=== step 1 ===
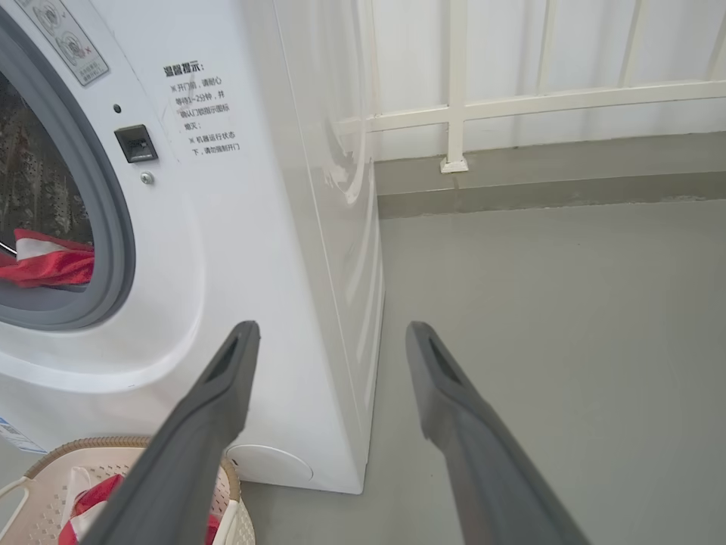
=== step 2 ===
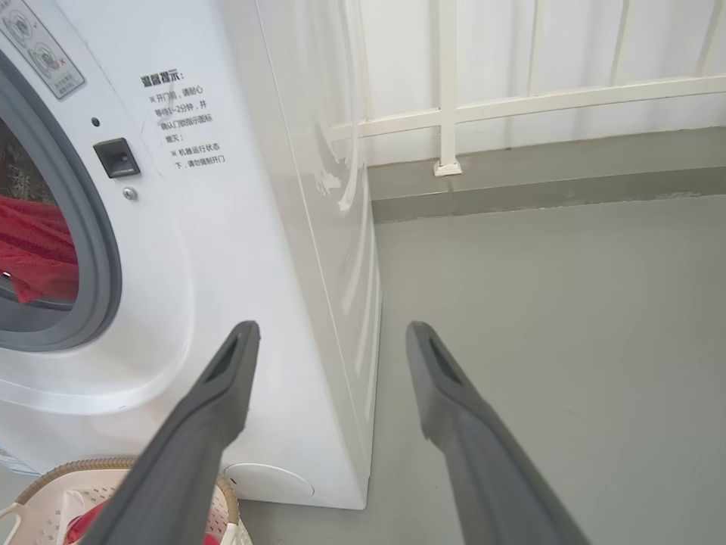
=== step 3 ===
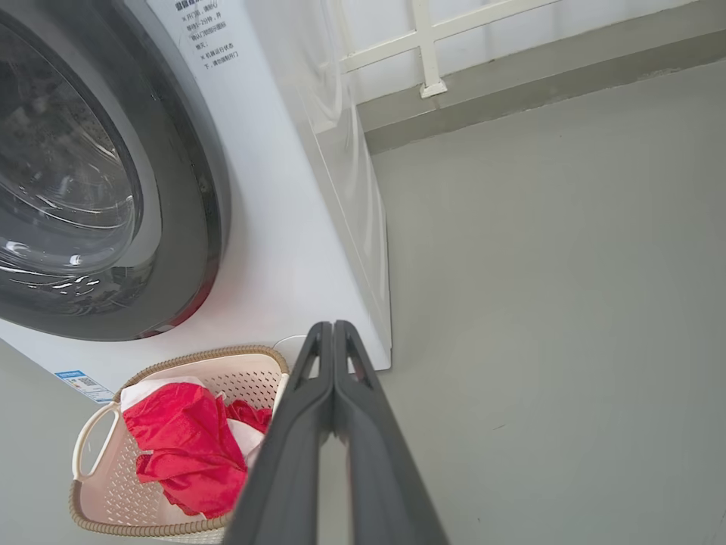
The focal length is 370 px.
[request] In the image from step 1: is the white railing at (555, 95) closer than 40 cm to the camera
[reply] no
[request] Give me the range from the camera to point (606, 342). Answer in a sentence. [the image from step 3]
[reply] The range from the camera to point (606, 342) is 52 cm.
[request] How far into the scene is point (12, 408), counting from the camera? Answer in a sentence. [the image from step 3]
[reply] Point (12, 408) sits 74 cm from the camera.
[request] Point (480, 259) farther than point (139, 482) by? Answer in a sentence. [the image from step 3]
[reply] Subtracting the depth of point (139, 482) from that of point (480, 259) gives 21 cm.
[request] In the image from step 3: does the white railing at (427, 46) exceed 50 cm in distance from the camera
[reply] yes
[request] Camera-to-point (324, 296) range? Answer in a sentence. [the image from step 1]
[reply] Looking through the camera, point (324, 296) is about 29 cm away.
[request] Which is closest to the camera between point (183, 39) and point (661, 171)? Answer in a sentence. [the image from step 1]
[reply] Of the two, point (183, 39) and point (661, 171), the one nearest the camera is point (183, 39).
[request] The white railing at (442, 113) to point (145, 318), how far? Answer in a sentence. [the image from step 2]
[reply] The direct distance between the white railing at (442, 113) and point (145, 318) works out to 87 cm.
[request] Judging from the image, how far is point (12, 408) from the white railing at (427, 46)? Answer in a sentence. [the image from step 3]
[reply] The Euclidean distance from point (12, 408) to the white railing at (427, 46) measures 137 cm.
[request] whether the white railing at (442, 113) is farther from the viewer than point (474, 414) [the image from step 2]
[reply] yes
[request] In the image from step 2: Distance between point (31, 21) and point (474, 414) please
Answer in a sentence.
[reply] As the crow flies, point (31, 21) to point (474, 414) is 27 cm.
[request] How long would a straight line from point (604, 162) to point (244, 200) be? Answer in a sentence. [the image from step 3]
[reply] The distance separating point (604, 162) and point (244, 200) is roughly 76 cm.
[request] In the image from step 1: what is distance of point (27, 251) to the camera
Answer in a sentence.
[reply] Point (27, 251) appears at a camera distance of 39 cm.
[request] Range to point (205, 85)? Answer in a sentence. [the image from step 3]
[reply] The estimated depth of point (205, 85) from the camera is 28 cm.
